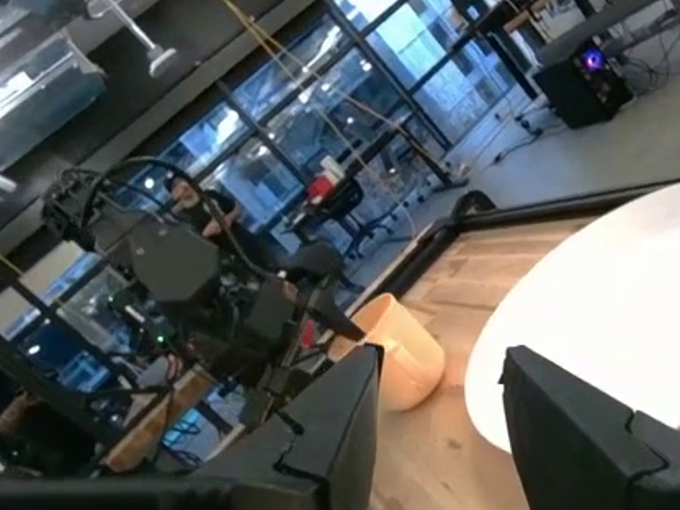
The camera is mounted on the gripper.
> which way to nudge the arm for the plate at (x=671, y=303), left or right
The plate at (x=671, y=303)? right.
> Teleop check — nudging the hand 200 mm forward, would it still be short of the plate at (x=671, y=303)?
Yes.
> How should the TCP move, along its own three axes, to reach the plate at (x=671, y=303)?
Move 176 mm right, 85 mm down and 244 mm forward.
